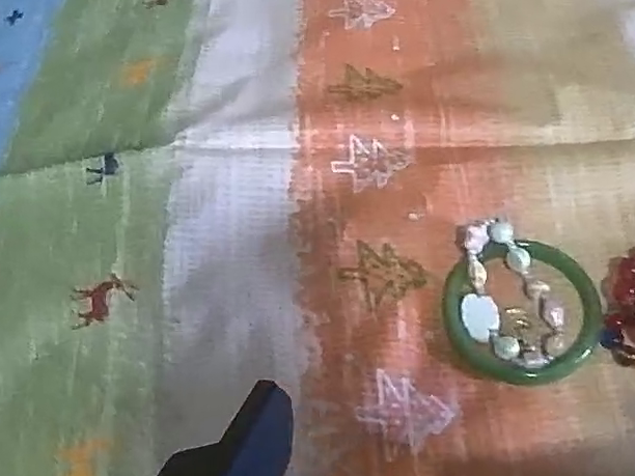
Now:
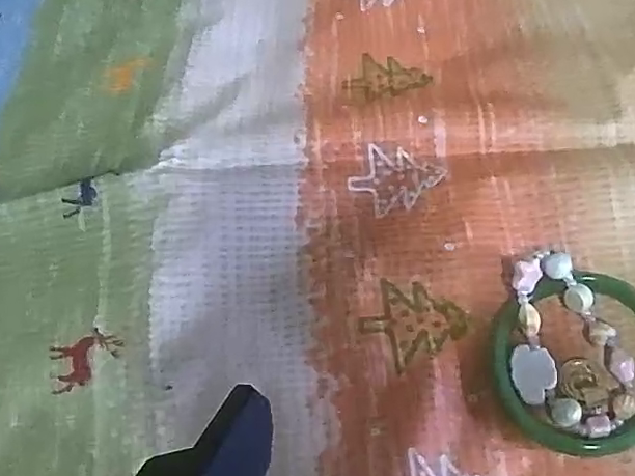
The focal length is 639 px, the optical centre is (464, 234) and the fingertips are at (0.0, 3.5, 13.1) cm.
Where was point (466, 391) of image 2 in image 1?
[424, 328]
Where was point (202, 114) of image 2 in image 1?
[209, 107]
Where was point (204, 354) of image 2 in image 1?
[208, 294]
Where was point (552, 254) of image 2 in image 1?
[497, 222]
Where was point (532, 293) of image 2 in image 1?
[480, 253]
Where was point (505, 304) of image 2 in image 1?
[458, 263]
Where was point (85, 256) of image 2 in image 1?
[104, 216]
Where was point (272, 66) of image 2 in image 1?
[268, 71]
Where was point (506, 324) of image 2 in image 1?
[458, 277]
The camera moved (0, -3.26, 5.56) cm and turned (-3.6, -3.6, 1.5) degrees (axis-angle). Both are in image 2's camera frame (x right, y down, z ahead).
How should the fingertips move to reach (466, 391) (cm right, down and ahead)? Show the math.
In image 1: (424, 328)
Lens distortion: small
Corrected for the turn = (424, 328) rotated by (3.6, 3.6, -1.5) degrees = (466, 288)
Shift in y = 288 - 391 = -103 px
Pixels from centre = 288 - 234 = 54 px
Depth = (focal length * move down - pixels from centre * move ahead) / shift = (639 * (-3.26) - 54 * 5.56) / (-103) = (-2083.14 - 300.24) / (-103) = -2383.38 / (-103) = 23.1 cm
Right of the camera = (x - centre x) * depth / focal length = (466 - 464) * 23.1 / 639 = 0.1 cm
Down from the camera = (y - centre y) * depth / focal length = (391 - 234) * 23.1 / 639 = 5.7 cm
Offset = (right, down, depth) - fingertips = (0.1, 5.7, 23.1) - (0.0, 3.5, 13.1) = (0.1, 2.2, 10.0) cm
Would the fingertips close on that exact spot? no
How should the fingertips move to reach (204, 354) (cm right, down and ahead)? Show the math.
In image 1: (208, 294)
Lens distortion: noticeable, but triangulation still works here
Corrected for the turn = (208, 294) rotated by (3.6, 3.6, -1.5) degrees = (256, 259)
Shift in y = 259 - 354 = -95 px
Pixels from centre = 259 - 234 = 25 px
Depth = (focal length * move down - pixels from centre * move ahead) / shift = (639 * (-3.26) - 25 * 5.56) / (-95) = (-2083.14 - 139) / (-95) = -2222.14 / (-95) = 23.4 cm
Right of the camera: about -10.2 cm
Down from the camera: about 4.7 cm
Offset = (right, down, depth) - fingertips = (-10.2, 4.7, 23.4) - (0.0, 3.5, 13.1) = (-10.2, 1.2, 10.3) cm
Would the fingertips close on that exact spot? no
